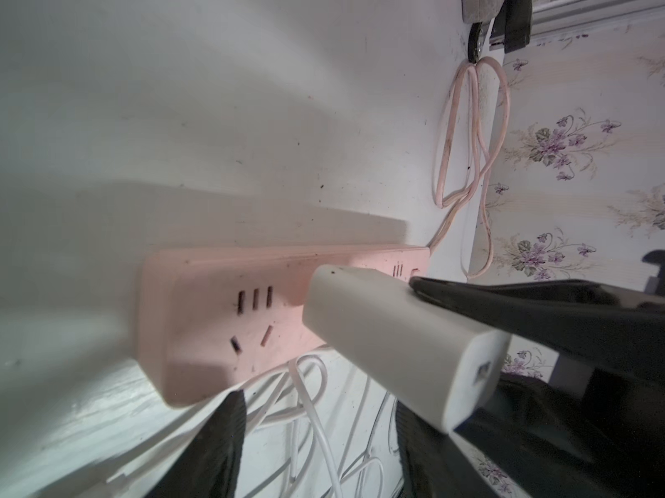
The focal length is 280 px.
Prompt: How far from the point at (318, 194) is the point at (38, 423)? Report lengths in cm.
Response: 13.5 cm.

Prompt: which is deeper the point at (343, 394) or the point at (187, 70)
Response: The point at (343, 394).

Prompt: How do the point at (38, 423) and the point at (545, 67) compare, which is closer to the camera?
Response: The point at (38, 423).

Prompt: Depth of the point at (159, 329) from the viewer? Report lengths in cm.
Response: 7.9 cm.

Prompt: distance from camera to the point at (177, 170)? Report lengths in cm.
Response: 9.6 cm.

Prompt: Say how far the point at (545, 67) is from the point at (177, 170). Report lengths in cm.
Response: 73.9 cm.

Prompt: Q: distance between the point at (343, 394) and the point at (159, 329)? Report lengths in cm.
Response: 18.2 cm.

